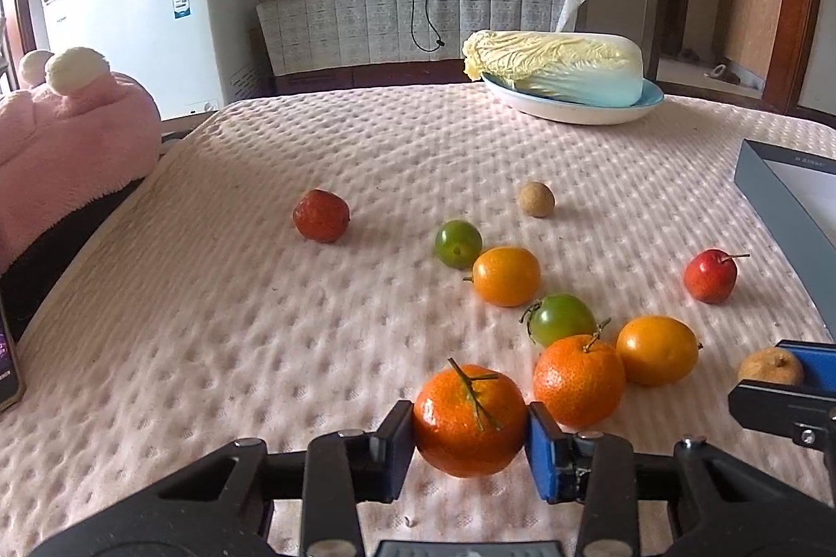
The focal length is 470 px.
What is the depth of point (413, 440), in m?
0.14
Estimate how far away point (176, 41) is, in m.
1.22
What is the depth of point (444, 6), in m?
1.44
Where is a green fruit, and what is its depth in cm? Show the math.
Position in the image: (456, 243)
Endpoints: (444, 264), (471, 224)
Size in pixels = √((471 - 444)² + (264 - 224)²) = 48 px
Physical size ≈ 2.6 cm
Distance from the camera = focal length · physical size / size in pixels = 470 · 2.6 / 48 = 25.5 cm
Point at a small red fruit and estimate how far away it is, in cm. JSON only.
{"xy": [320, 217], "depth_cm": 26.8}
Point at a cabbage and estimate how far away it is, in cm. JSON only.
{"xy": [578, 67], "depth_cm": 42.3}
